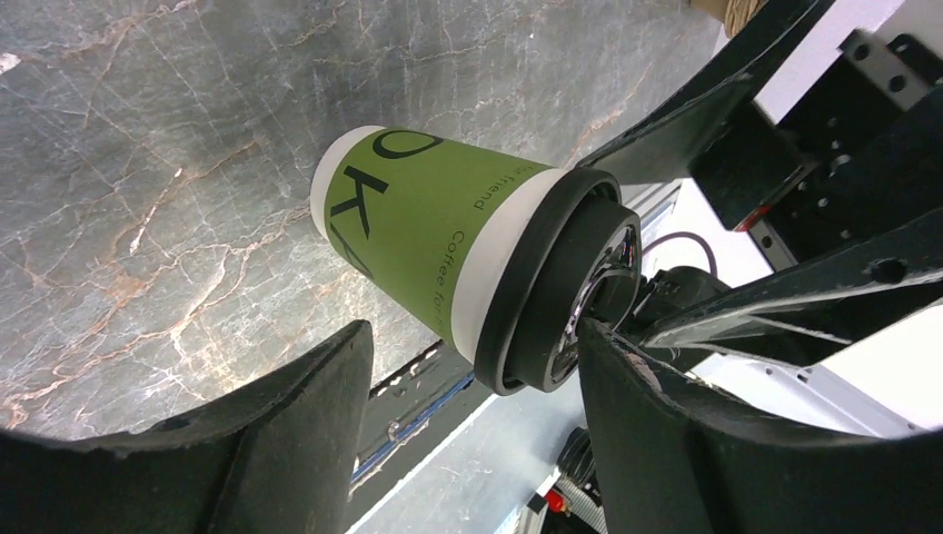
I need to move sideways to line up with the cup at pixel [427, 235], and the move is 1.5cm left.
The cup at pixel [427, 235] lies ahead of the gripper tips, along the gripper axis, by 3.0cm.
